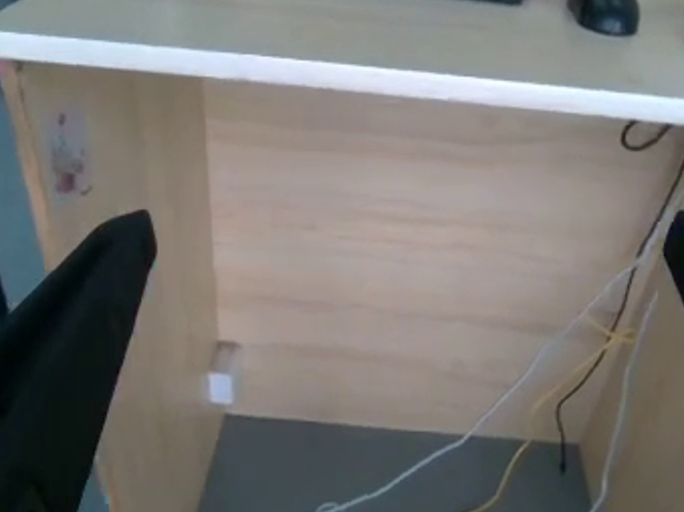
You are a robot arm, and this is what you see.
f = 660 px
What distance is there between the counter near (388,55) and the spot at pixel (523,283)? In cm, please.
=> Approximately 73.3 cm.
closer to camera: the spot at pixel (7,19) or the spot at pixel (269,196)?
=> The spot at pixel (7,19).
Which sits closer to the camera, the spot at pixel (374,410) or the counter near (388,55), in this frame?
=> The counter near (388,55).
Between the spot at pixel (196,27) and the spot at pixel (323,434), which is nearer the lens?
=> The spot at pixel (196,27).
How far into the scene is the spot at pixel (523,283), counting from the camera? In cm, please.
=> Approximately 112.1 cm.
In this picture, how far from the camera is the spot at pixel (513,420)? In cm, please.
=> Approximately 131.3 cm.
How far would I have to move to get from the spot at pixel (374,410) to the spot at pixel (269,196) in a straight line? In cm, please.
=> Approximately 52.6 cm.
